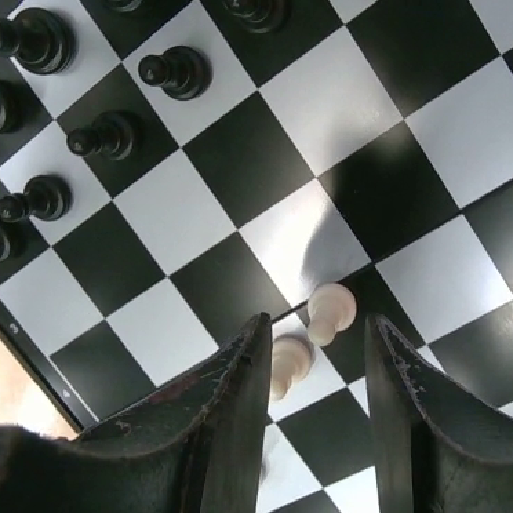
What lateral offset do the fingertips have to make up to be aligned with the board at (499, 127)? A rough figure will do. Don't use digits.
Five centimetres right
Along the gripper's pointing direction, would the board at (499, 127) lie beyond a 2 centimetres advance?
Yes
